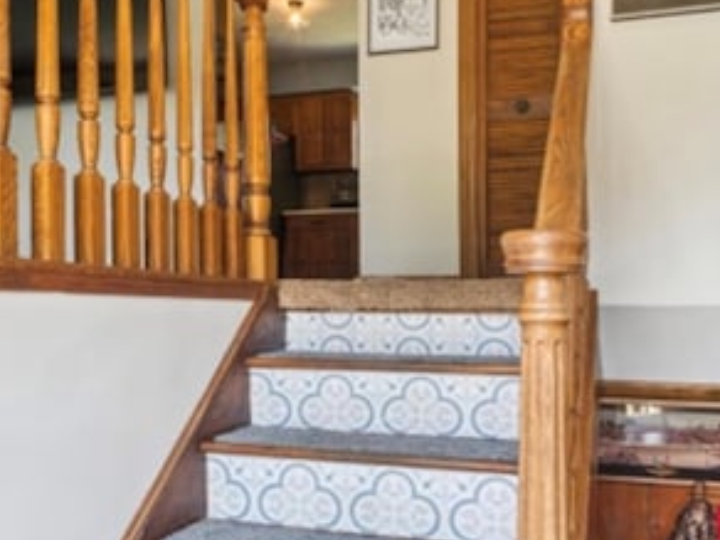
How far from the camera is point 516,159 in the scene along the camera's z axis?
11.5 feet

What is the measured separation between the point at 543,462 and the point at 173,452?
970 mm

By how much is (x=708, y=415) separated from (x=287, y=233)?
3.32 meters

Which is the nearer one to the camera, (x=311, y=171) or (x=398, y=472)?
(x=398, y=472)

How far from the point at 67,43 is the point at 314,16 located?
244 cm

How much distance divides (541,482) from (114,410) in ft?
2.89

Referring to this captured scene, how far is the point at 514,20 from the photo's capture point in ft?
11.7

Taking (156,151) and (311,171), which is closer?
(156,151)

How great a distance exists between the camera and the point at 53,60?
1.49 metres

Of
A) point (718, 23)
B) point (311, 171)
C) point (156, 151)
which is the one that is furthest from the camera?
point (311, 171)

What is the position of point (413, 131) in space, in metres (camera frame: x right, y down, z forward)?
(0.24, -0.59, 3.63)

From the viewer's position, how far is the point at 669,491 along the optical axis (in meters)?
3.11

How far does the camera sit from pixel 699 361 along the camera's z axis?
7.94ft

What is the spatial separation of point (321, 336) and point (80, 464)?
931 millimetres

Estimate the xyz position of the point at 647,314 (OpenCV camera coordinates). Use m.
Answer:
(0.85, 0.14, 2.36)

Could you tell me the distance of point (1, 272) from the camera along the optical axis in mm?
1281

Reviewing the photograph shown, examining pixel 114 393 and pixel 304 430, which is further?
pixel 304 430

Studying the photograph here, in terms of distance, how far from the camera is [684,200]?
2309 millimetres

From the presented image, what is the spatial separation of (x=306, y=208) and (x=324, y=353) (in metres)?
4.13

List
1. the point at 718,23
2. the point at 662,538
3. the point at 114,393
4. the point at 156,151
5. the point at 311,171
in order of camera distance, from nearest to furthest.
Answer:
1. the point at 114,393
2. the point at 156,151
3. the point at 718,23
4. the point at 662,538
5. the point at 311,171

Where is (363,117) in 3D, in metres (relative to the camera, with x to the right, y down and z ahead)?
(0.02, -0.67, 3.71)

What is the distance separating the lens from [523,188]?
3.50 metres

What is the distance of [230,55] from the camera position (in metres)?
2.34
